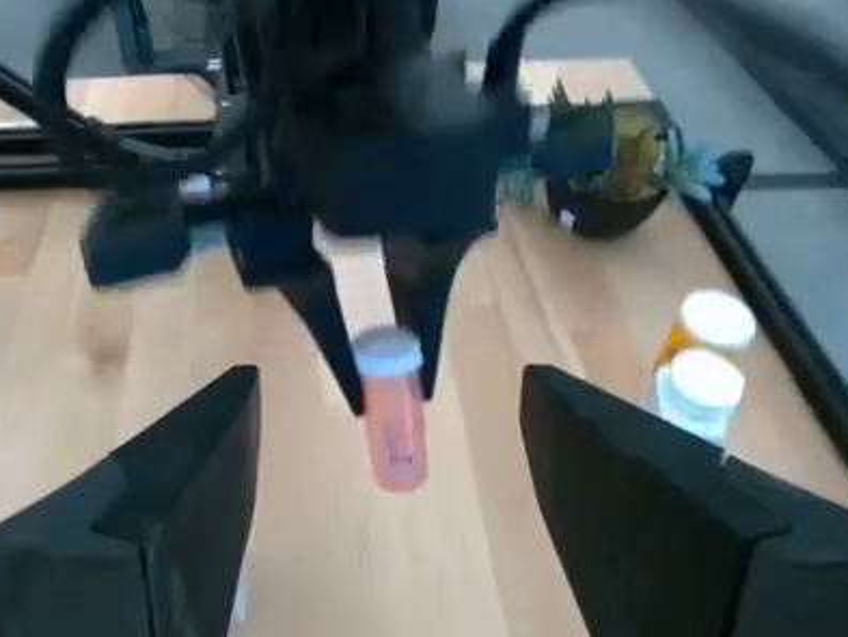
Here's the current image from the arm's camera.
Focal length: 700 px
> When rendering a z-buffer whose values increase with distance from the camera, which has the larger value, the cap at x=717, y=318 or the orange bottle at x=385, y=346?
the cap
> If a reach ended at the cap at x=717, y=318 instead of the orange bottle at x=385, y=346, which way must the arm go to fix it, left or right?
left
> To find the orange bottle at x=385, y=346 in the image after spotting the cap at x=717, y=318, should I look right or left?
left
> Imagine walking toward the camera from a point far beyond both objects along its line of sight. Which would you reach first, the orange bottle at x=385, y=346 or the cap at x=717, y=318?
the cap
